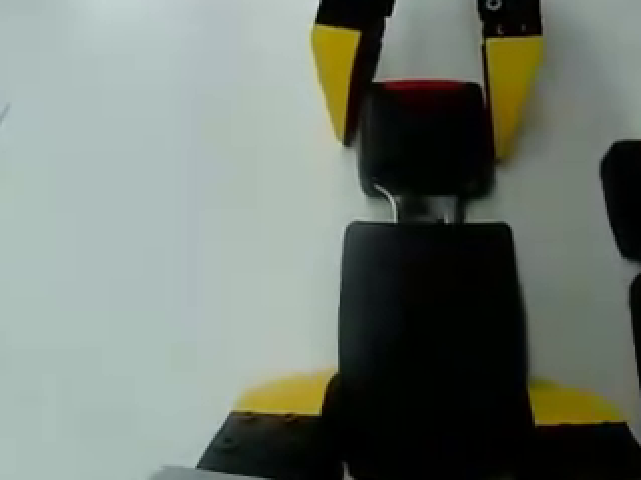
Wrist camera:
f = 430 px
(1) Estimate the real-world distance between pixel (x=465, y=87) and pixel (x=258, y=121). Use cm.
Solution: 9.8 cm
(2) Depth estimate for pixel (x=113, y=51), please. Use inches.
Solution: 10.2 in
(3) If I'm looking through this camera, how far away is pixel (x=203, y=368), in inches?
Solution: 5.8 in
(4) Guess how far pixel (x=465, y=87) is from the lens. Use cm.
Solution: 15.2 cm
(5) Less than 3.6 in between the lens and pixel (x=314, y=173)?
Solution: no
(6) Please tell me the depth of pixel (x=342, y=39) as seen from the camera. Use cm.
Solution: 15.6 cm
